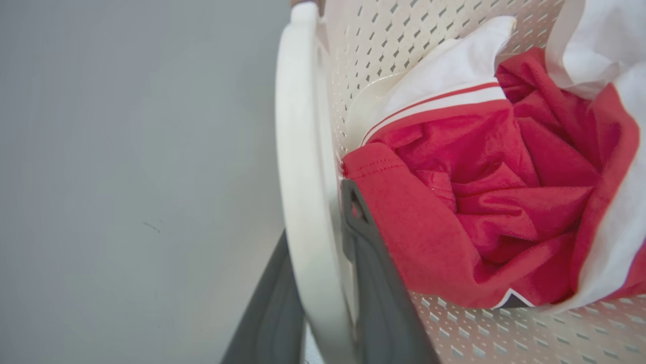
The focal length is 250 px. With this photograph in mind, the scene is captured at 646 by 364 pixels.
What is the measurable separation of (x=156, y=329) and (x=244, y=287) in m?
0.134

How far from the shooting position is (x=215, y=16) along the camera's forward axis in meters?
0.337

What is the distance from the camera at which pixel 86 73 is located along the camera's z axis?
33.5 cm

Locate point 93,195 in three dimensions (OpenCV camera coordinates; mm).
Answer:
(-317, 32, 329)

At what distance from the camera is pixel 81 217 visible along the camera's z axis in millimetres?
327

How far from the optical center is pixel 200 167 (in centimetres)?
33.1

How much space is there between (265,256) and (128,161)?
22.9 cm

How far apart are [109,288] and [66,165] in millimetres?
182

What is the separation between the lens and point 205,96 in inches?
13.15

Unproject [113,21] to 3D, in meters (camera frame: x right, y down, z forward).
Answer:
(-0.299, -0.216, 0.337)

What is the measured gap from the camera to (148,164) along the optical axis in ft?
1.084

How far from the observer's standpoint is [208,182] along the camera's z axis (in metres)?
0.330

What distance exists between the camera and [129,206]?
1.076ft

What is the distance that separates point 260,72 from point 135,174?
0.220 metres

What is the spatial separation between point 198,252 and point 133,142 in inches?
6.88

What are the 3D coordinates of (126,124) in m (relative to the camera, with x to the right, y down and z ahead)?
(-0.271, -0.067, 0.333)

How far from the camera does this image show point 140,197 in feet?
1.078

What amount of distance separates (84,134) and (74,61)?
0.354 ft
